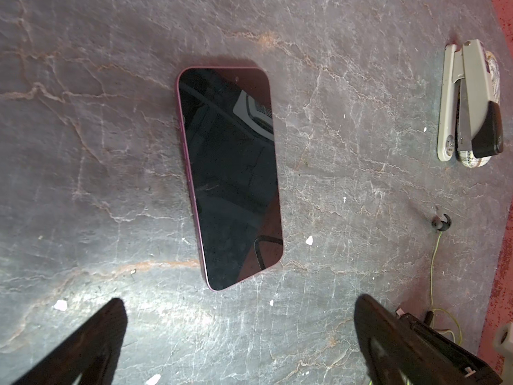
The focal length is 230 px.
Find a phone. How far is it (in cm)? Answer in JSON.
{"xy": [225, 111], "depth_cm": 15.8}
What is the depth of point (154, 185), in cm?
14.8
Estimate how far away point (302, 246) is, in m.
0.218
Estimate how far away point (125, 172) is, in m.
0.140
